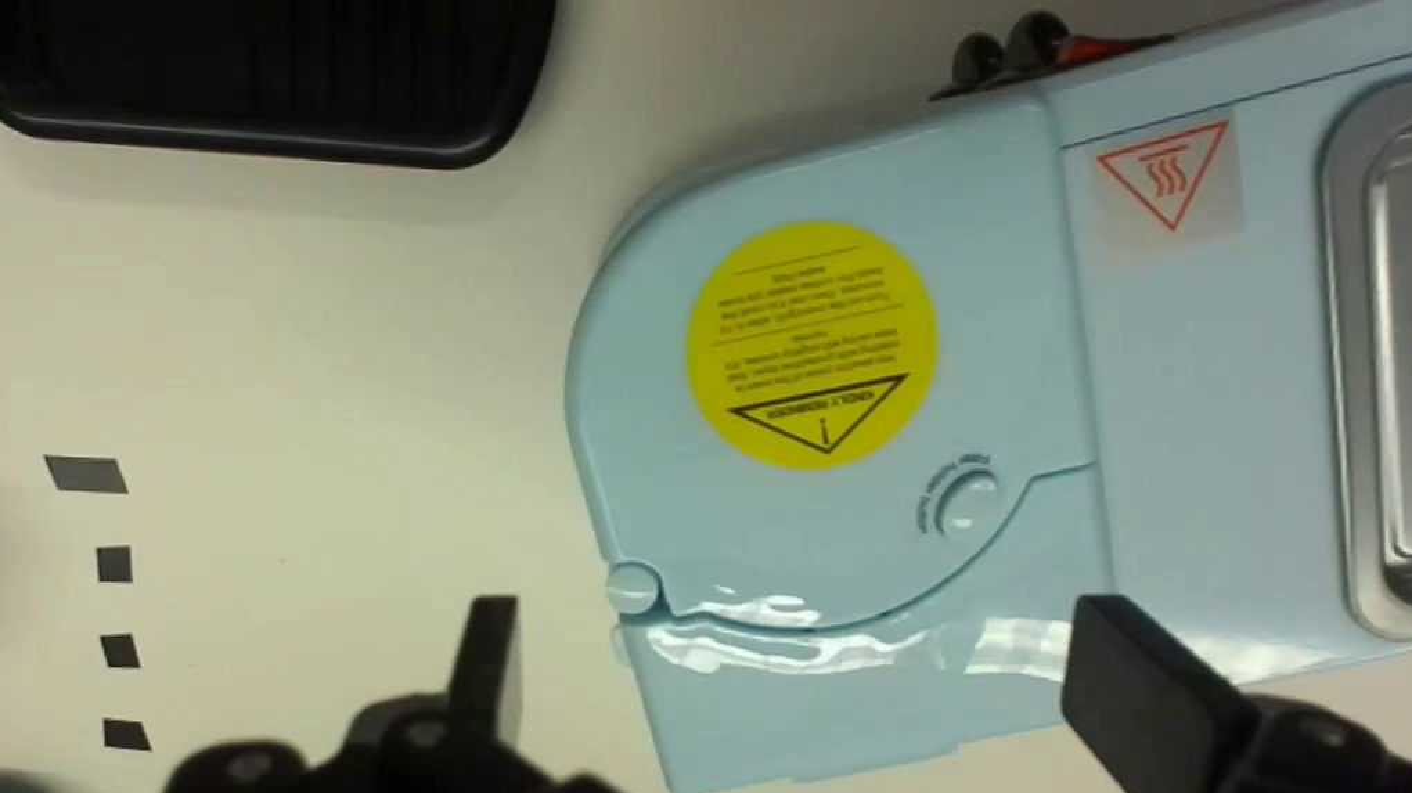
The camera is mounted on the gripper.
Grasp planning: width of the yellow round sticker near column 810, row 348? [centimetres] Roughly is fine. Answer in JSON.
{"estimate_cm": 6}
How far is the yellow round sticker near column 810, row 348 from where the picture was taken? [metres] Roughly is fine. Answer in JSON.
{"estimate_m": 0.26}
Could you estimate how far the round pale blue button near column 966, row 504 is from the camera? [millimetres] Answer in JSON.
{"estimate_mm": 272}
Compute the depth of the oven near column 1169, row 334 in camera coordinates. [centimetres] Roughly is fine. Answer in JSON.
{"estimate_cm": 26}
